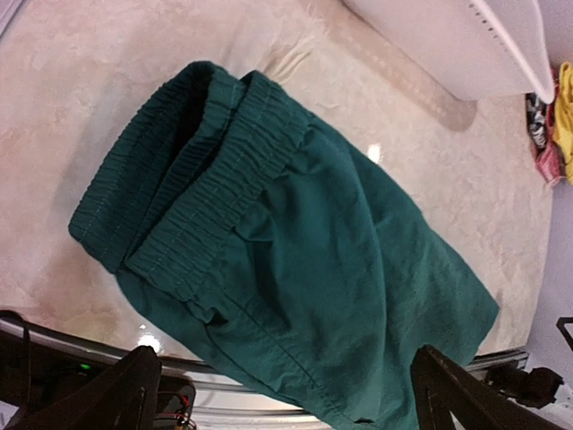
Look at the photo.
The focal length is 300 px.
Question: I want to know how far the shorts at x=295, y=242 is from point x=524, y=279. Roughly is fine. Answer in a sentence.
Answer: From the shorts at x=295, y=242 to point x=524, y=279 it is 64 centimetres.

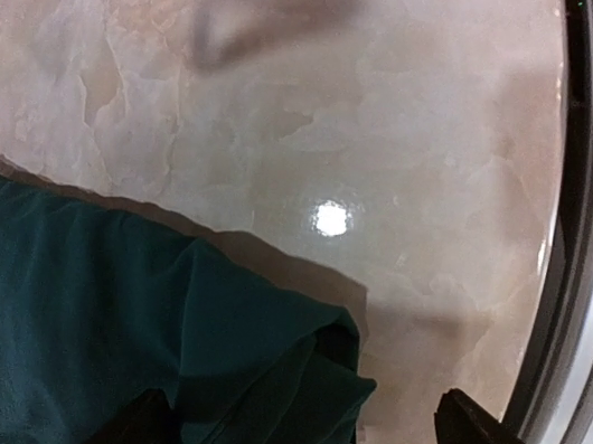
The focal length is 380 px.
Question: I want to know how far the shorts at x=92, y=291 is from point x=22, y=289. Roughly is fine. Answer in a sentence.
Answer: From the shorts at x=92, y=291 to point x=22, y=289 it is 4 centimetres.

